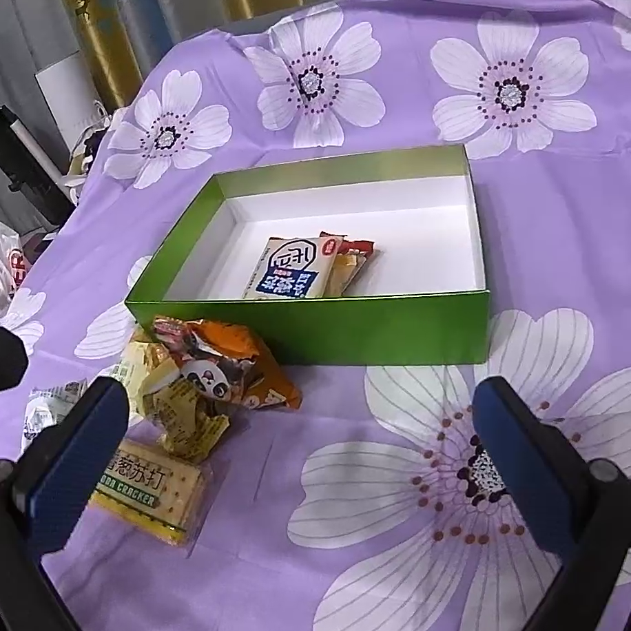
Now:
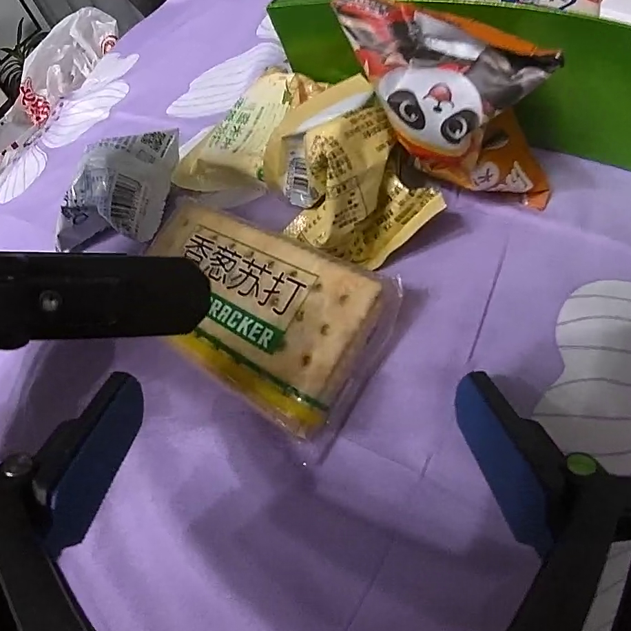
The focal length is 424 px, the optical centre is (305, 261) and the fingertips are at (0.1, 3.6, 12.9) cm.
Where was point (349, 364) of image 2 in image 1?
[192, 509]
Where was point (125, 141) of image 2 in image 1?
[56, 391]
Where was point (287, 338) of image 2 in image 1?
[160, 500]
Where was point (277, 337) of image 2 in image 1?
[156, 500]
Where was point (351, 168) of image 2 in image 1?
[176, 414]
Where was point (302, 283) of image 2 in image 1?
[163, 473]
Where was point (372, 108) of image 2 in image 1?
[184, 377]
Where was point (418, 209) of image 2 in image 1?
[218, 426]
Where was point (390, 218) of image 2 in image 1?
[205, 432]
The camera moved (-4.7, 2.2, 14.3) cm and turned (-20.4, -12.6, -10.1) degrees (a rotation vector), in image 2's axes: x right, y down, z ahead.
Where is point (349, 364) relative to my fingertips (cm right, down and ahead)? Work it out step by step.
In image 1: (192, 509)
Lens distortion: too large to triangulate
Depth by eye ≈ 12.7 cm
Right of the camera = (x − centre x) × depth ÷ focal length = (349 − 305) × 12.7 ÷ 424 = 1.3 cm
Down from the camera = (y − centre y) × depth ÷ focal length = (364 − 261) × 12.7 ÷ 424 = 3.1 cm
From the fingertips = (right, down, depth) − fingertips = (1.3, 3.1, 12.7) − (0.1, 3.6, 12.9) = (1.2, -0.5, -0.2) cm
Between the fingers? yes
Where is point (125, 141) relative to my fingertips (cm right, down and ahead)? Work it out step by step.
In image 1: (56, 391)
Lens distortion: too large to triangulate
Depth by eye ≈ 19.7 cm
Right of the camera ≈ -9.3 cm
Down from the camera ≈ -6.2 cm
From the fingertips = (right, down, depth) − fingertips = (-9.3, -6.2, 19.7) − (0.1, 3.6, 12.9) = (-9.4, -9.8, 6.8) cm
Between the fingers? no
